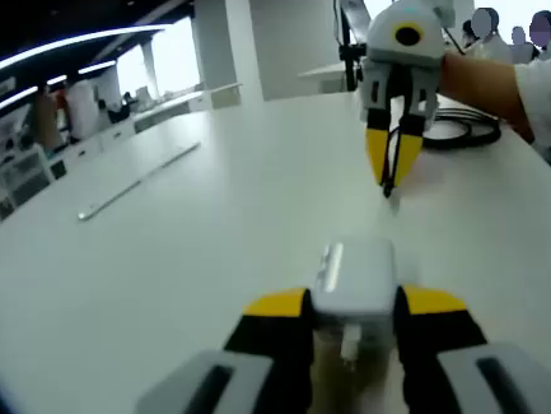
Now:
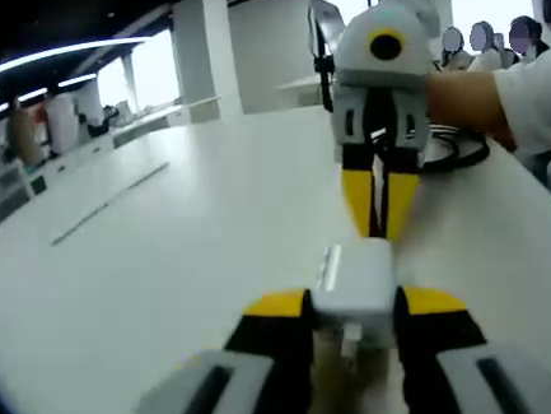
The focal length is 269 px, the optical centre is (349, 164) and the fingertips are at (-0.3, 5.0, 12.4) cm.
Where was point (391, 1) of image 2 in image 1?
out of view
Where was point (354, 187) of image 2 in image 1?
[376, 149]
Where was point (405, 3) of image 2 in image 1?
out of view
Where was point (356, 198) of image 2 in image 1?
[377, 161]
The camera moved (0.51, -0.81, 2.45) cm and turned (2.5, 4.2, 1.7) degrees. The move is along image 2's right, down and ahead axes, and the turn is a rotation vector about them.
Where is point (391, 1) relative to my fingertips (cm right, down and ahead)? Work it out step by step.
Same point in image 1: out of view, so can't triangulate
Depth by eye ~ 18.5 cm
Right of the camera ~ 3.3 cm
Down from the camera ~ -13.0 cm
Offset = (right, down, depth) - fingertips = (3.3, -13.0, 18.5) - (-0.3, 5.0, 12.4) = (3.6, -18.0, 6.1) cm
If I closed now, would that point be between the fingertips? no
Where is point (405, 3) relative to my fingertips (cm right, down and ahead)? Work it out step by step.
Same point in image 1: out of view, so can't triangulate
Depth by eye ~ 18.4 cm
Right of the camera ~ 4.5 cm
Down from the camera ~ -12.9 cm
Offset = (right, down, depth) - fingertips = (4.5, -12.9, 18.4) - (-0.3, 5.0, 12.4) = (4.8, -17.9, 6.0) cm
If I closed now, would that point be between the fingertips? no
